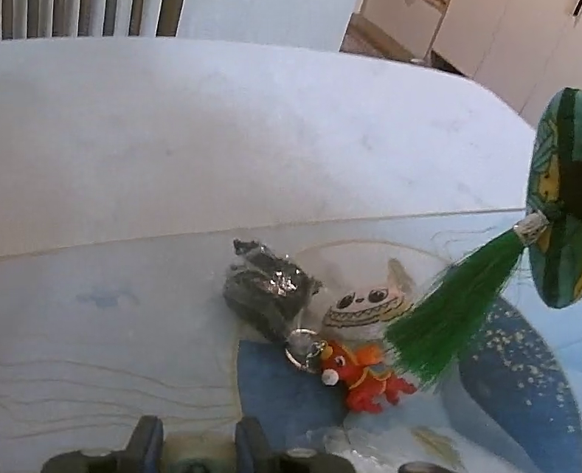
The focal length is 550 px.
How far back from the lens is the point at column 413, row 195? About 45.9 centimetres
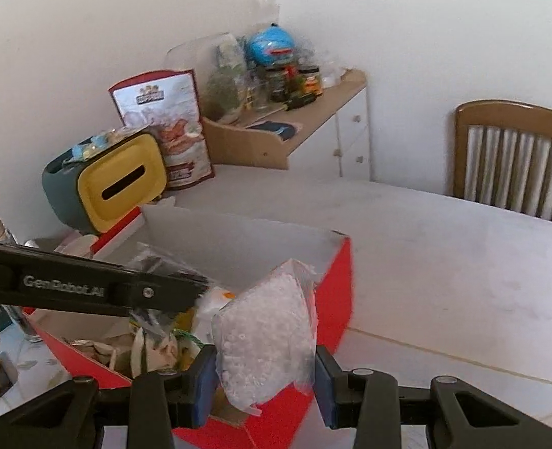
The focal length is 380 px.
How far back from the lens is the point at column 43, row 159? About 64.2 centimetres
